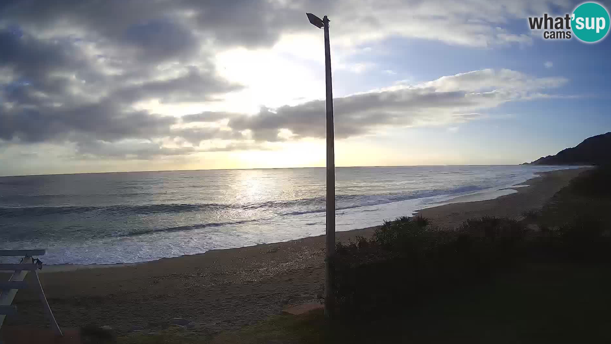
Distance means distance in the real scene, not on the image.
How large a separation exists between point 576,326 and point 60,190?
73.1m

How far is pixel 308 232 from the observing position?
1903cm

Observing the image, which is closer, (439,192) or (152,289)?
(152,289)

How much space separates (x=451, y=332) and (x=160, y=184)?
82.4 m

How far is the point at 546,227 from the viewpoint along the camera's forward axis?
9390mm

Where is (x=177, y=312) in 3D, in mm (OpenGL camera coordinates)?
(-2873, -3143, -7850)

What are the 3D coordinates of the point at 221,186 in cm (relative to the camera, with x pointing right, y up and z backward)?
(-1762, -313, -7383)

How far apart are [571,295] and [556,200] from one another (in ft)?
63.4

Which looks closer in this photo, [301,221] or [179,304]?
[179,304]

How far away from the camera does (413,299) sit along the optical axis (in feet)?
19.7

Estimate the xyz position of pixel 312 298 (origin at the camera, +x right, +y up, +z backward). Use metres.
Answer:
(0.16, -2.90, -8.07)

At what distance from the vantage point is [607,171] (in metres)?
24.3

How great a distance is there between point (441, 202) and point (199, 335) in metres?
28.1

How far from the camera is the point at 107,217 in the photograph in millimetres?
29454

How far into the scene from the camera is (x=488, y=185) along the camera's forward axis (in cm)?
5121

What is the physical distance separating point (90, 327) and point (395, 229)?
18.5 feet

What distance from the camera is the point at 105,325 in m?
7.26

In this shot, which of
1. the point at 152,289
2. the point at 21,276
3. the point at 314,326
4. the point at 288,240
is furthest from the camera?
the point at 288,240

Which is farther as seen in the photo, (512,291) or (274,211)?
(274,211)

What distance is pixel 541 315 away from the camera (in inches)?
215

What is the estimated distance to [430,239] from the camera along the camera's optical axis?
20.8 ft

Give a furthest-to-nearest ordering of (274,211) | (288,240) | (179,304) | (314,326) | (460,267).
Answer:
(274,211) → (288,240) → (179,304) → (460,267) → (314,326)

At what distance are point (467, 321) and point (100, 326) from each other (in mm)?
6549
